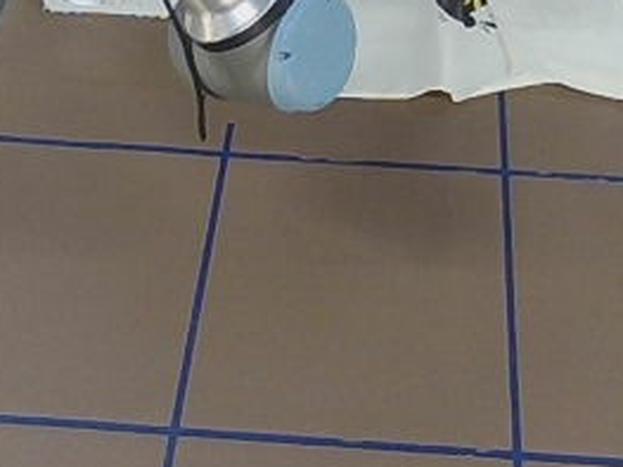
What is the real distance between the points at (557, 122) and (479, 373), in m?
0.422
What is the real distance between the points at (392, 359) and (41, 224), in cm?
50.8
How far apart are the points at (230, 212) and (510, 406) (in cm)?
44.7
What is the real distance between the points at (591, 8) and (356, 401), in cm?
76.5
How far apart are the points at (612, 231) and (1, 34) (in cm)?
97.5
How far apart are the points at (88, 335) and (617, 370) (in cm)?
65.2
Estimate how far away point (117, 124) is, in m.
1.280
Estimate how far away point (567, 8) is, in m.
1.414
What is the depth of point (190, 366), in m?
1.065
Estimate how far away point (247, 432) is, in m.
1.021
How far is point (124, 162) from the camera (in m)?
1.240
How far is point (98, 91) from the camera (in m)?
1.317
